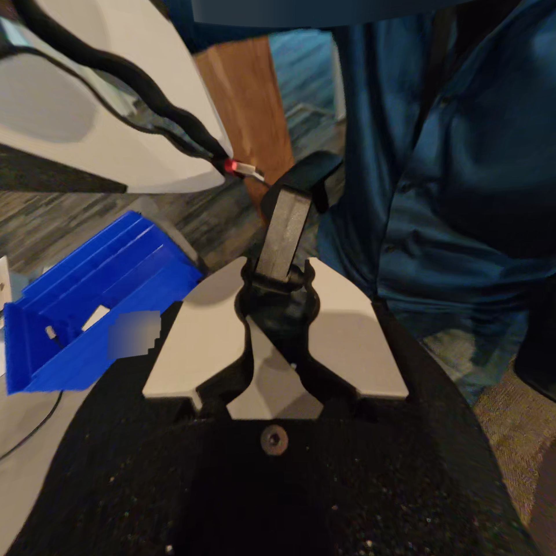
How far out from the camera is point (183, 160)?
0.343ft

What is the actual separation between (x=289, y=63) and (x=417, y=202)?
388.0 centimetres

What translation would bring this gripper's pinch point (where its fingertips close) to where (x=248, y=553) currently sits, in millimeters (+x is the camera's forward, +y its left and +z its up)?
(-107, 4, -52)

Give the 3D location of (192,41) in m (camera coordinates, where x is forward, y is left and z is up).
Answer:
(0.298, 0.110, 0.302)

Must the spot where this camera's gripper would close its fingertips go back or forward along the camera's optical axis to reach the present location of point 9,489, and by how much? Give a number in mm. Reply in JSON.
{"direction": "forward", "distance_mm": 209}

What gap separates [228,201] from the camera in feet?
6.221

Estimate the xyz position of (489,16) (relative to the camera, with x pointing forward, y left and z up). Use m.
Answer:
(0.191, -0.173, 0.214)

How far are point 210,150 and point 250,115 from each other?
29.50 inches

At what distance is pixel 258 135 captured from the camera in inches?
30.75

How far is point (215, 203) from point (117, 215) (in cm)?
108.4

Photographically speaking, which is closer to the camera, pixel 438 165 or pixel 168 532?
pixel 168 532

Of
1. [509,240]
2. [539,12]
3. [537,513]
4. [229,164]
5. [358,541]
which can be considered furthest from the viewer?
[509,240]

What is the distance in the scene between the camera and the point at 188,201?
2.053 metres

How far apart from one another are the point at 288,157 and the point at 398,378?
981mm

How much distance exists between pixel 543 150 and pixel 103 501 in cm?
35.6

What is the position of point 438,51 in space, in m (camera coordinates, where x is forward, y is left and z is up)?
(0.226, -0.156, 0.219)

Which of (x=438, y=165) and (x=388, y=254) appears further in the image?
(x=388, y=254)

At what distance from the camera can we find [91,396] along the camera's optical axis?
6.0 cm

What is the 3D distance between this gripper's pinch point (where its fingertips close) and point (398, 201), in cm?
28.0

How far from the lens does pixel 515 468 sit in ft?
2.445

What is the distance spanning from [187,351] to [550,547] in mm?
320

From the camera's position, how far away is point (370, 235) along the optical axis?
0.393 meters

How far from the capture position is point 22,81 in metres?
0.065

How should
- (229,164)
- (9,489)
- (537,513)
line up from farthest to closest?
(9,489), (537,513), (229,164)

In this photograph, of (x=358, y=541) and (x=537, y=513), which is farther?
(x=537, y=513)

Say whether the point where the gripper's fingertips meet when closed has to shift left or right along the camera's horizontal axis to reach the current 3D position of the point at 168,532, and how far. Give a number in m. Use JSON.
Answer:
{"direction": "left", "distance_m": 0.017}

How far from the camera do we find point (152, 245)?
0.545 meters
